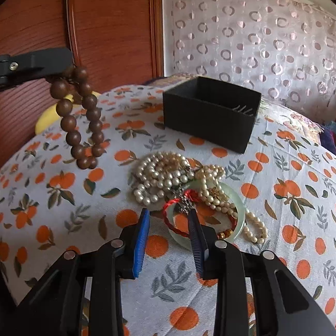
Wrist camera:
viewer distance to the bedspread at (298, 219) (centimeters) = 12.5
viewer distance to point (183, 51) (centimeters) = 176.4
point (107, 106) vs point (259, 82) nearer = point (107, 106)
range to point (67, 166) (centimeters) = 19.2
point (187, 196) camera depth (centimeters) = 14.7
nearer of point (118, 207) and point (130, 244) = point (130, 244)
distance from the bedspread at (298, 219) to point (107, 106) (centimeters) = 39.0
